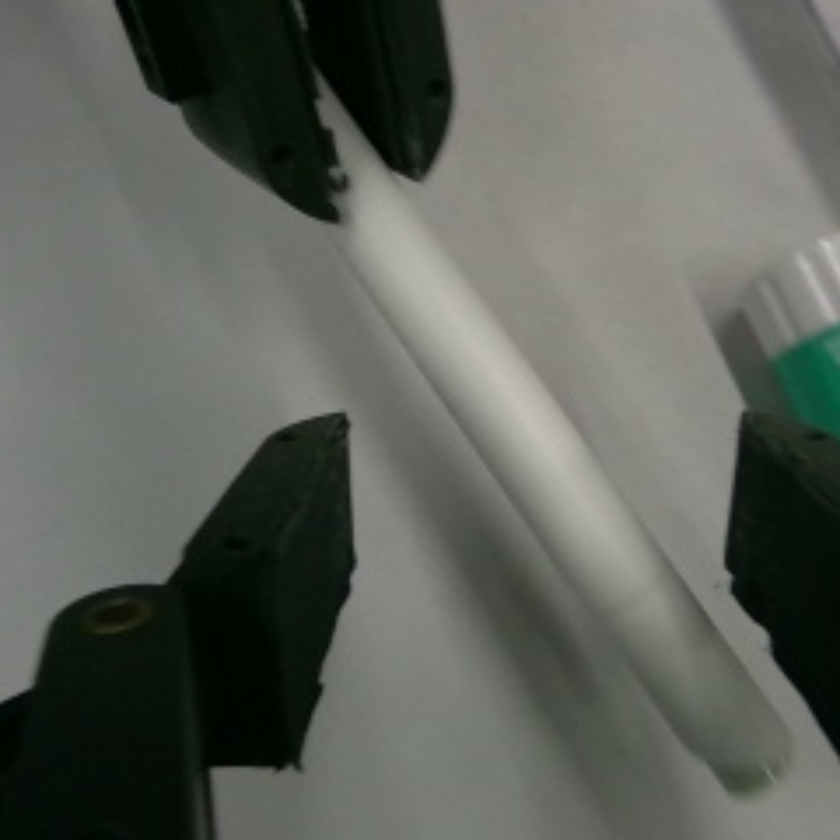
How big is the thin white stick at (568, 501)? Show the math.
True span ≈ 9.4 cm
Edge pixels: (349, 189), (766, 781)
Span in the image = √((766 - 349)² + (781 - 189)²) = 724 px
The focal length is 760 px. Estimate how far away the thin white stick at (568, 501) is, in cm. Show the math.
Depth = focal length · true span / span in the image = 760 · 9.4 / 724 = 9.9 cm
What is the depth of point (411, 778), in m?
0.122
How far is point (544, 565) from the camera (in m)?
0.134
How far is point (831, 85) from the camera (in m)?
0.168
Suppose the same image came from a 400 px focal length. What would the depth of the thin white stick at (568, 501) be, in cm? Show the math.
Depth = focal length · true span / span in the image = 400 · 9.4 / 724 = 5.2 cm
